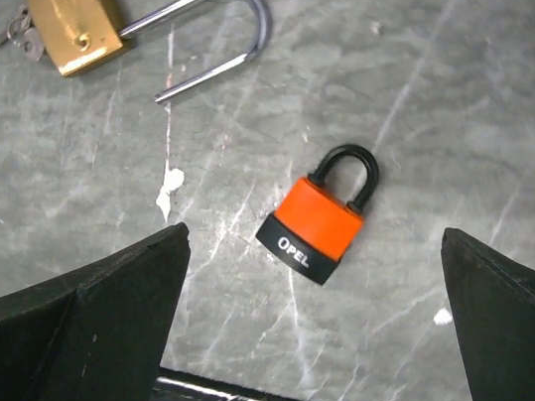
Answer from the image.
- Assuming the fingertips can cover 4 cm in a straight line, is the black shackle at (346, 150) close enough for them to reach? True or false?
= False
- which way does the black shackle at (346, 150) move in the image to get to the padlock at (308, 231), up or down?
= down
